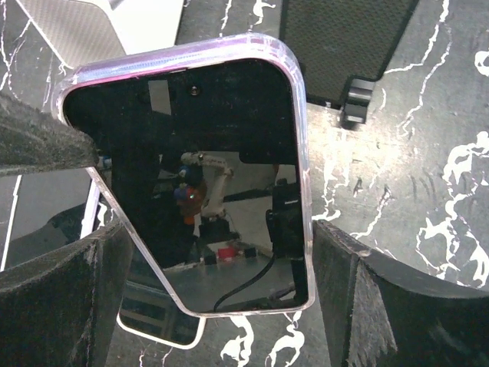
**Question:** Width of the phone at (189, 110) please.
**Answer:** 7.2 cm.

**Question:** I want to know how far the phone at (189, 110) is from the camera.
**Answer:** 9.7 cm.

